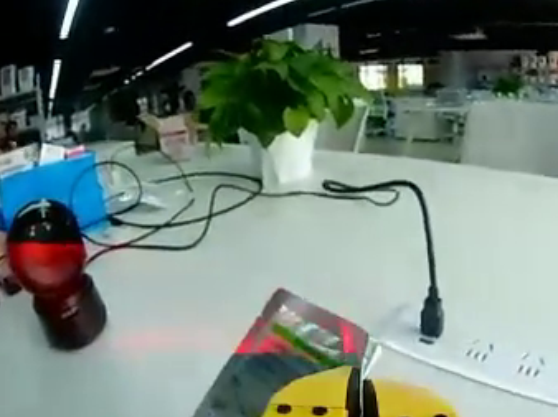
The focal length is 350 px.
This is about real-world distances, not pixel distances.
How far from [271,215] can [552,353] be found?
1.499 feet

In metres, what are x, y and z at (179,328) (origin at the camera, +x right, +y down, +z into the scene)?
(-0.100, 0.111, 0.310)

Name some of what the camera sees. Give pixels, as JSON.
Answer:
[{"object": "sheet goods", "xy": [278, 368]}]

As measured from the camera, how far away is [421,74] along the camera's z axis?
195.60 inches

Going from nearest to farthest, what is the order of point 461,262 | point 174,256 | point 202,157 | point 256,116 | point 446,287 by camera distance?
point 446,287 < point 461,262 < point 174,256 < point 256,116 < point 202,157

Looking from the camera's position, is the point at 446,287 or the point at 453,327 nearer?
the point at 453,327

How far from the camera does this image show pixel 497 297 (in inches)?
10.43

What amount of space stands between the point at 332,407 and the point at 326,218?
0.453 m

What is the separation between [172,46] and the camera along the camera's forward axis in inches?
226.90

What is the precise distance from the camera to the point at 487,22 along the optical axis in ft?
13.433

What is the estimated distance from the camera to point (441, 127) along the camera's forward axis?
12.333 feet

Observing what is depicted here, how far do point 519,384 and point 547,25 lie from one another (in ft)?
19.076

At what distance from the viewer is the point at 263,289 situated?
0.358 m

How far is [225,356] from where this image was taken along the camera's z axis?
26.6 centimetres

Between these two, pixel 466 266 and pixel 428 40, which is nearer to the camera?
pixel 466 266

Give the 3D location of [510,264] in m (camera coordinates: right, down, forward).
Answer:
(0.243, 0.063, 0.309)

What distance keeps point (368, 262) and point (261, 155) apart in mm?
432

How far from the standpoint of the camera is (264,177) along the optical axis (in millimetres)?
761
